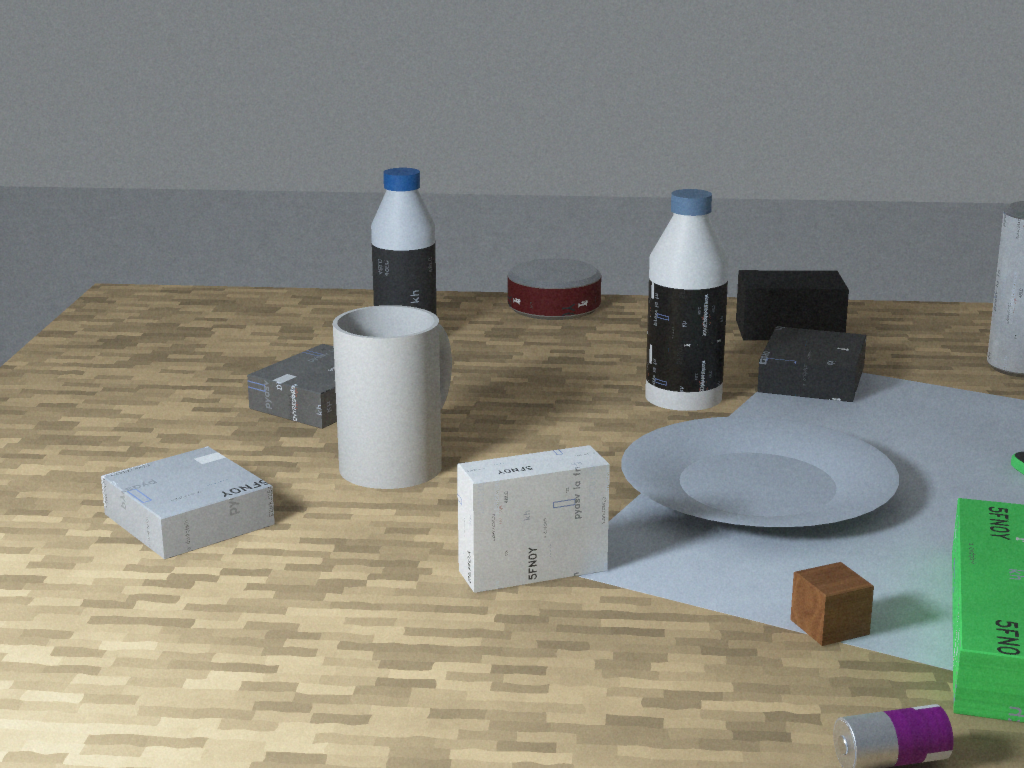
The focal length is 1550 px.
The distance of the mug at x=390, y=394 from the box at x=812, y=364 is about fourteen inches.
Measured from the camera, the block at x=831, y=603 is thirty-three inches away.
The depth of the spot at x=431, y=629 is thirty-four inches.
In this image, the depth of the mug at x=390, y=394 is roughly forty inches.
